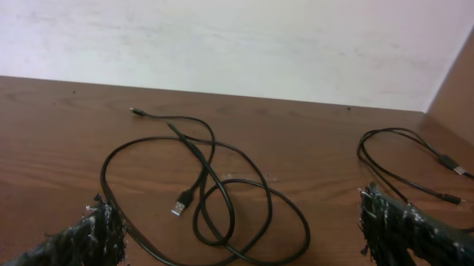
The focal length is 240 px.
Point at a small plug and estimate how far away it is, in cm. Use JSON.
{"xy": [185, 199], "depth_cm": 30.4}
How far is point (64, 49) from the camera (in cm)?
55.6
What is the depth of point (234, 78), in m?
0.596
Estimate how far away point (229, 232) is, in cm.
27.5
